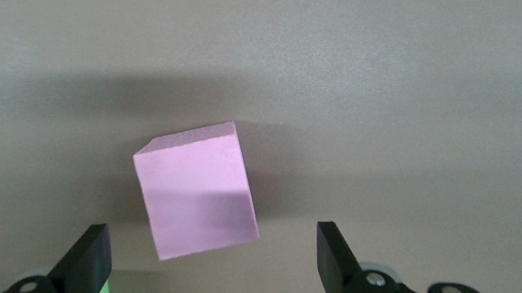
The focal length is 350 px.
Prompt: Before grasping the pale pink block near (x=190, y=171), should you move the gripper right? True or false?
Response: false

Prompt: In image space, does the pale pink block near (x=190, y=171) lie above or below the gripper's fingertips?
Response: Above.

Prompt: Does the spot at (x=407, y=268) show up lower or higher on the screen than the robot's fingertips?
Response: Lower.

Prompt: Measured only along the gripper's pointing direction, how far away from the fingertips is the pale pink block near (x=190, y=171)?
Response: 3.8 cm.

